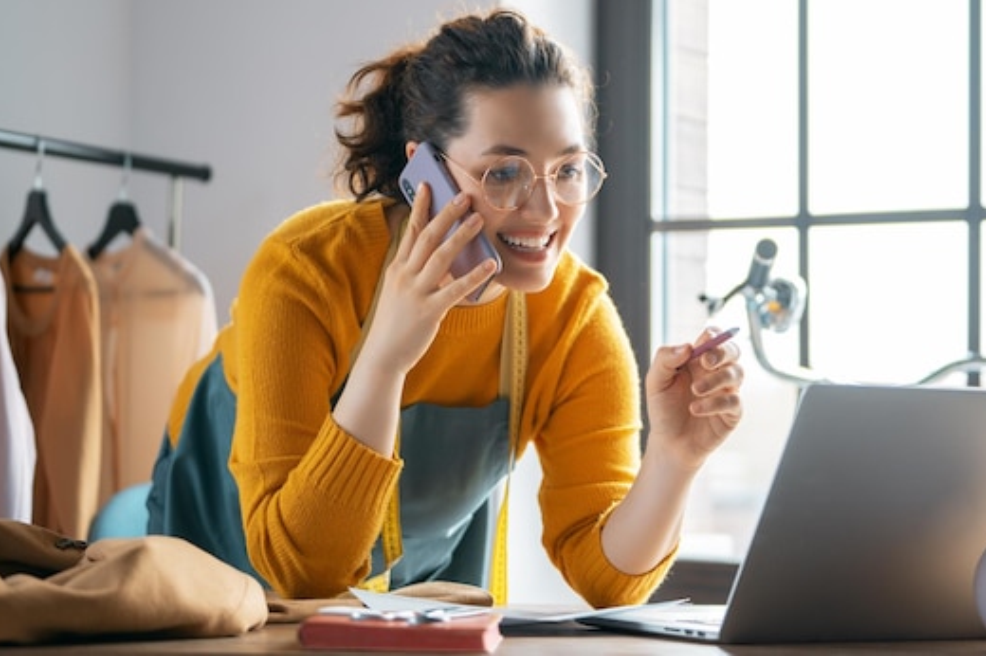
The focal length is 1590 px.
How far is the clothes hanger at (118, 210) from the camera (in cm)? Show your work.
Edge pixels: (131, 156), (89, 260)
True span ≈ 20.4 cm
Span in pixels = √((131 - 89)² + (260 - 156)²) = 112 px
Distance = focal length · true span / span in pixels = 1590 · 20.4 / 112 = 289.6 cm
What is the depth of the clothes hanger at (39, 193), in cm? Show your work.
Edge pixels: (43, 145), (10, 259)
True span ≈ 20.5 cm
Span in pixels = √((43 - 10)² + (259 - 145)²) = 119 px
Distance = focal length · true span / span in pixels = 1590 · 20.5 / 119 = 273.9 cm
